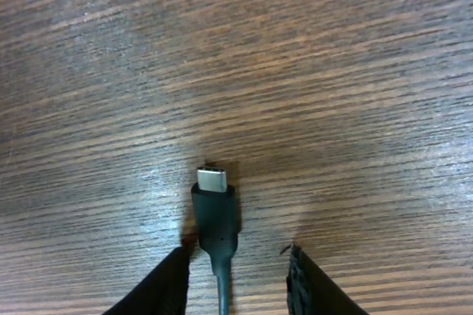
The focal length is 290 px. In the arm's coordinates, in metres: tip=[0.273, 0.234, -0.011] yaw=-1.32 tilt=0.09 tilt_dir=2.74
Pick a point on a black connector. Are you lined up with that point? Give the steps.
Black connector: at (213, 197)
Where the gripper would land: (238, 255)
Offset right in the picture ≈ -0.007 m
Offset up in the picture ≈ 0.028 m
Picture right, in the arm's axes = (cos(yaw), sin(yaw)) = (cos(-1.32), sin(-1.32)) = (0.248, -0.969)
Picture up, in the arm's axes = (-sin(yaw), cos(yaw)) = (0.969, 0.248)
Move = offset right · picture right + offset up · picture up = -0.007 · (0.248, -0.969) + 0.028 · (0.969, 0.248) = (0.025, 0.014) m
Target = tip + move = (0.273, 0.234) + (0.025, 0.014) = (0.298, 0.248) m
Length of the move = √(0.025² + 0.014²) = 0.029 m
Lined up (within 0.02 m)? 0.029 ≥ 0.02, so no
